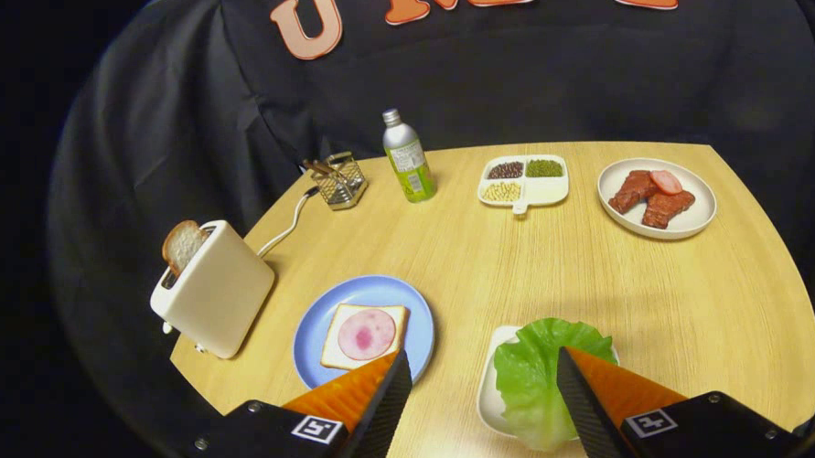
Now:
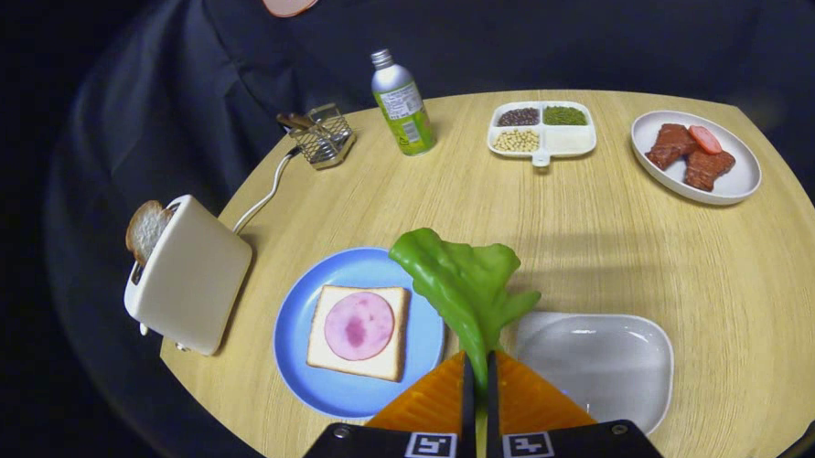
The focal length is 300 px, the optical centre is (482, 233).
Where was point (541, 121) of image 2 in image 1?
[524, 173]
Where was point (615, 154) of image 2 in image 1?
[584, 201]
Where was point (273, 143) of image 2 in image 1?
[292, 180]
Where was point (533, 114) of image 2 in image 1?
[518, 168]
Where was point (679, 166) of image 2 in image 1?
[640, 208]
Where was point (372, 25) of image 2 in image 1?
[383, 76]
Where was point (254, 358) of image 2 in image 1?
[271, 362]
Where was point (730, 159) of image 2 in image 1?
[689, 197]
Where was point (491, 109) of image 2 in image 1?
[483, 163]
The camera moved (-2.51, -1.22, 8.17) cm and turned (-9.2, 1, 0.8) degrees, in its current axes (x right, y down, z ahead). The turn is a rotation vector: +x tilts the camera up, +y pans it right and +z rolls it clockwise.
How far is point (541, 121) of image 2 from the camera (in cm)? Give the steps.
Match in image 1: (524, 173)
Lens distortion: too large to triangulate
Depth ~ 41.9 cm
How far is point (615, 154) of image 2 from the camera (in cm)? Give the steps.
Match in image 1: (584, 201)
Lens distortion: too large to triangulate
Depth ~ 36.5 cm
